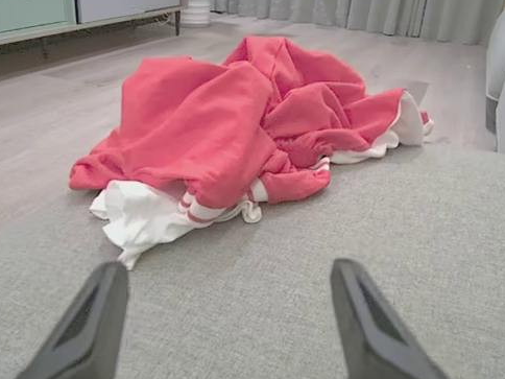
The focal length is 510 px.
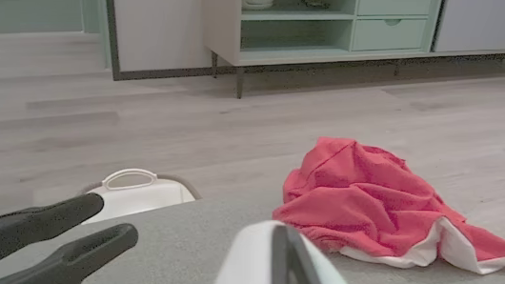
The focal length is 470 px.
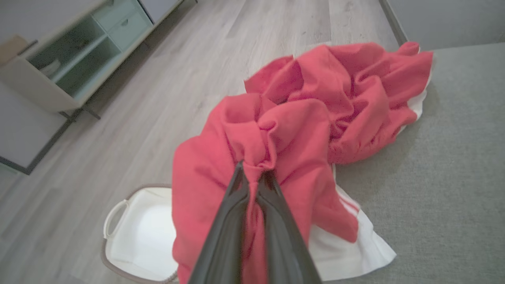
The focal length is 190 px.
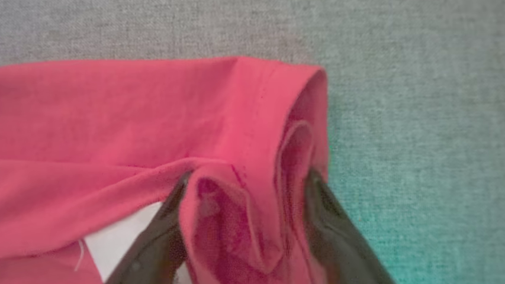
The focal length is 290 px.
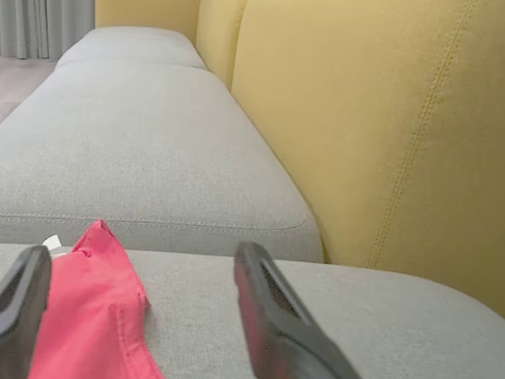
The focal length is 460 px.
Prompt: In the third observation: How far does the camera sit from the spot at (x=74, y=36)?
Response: 1.31 m

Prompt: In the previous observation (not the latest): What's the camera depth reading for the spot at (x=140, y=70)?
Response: 0.10 m

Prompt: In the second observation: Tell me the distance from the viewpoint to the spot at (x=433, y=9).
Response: 2.22 m

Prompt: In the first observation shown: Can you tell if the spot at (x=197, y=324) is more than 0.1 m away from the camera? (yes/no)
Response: yes

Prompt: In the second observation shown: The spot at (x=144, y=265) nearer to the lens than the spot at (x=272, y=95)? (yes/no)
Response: yes

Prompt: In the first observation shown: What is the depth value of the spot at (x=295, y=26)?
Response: 3.65 m

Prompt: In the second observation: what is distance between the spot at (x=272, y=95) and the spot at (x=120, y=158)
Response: 0.85 m

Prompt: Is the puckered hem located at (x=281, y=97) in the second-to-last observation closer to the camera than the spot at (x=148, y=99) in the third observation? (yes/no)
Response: yes

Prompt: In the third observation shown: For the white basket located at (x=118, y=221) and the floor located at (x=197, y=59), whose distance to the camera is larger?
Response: the floor

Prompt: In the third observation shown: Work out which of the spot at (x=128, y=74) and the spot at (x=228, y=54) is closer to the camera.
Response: the spot at (x=228, y=54)

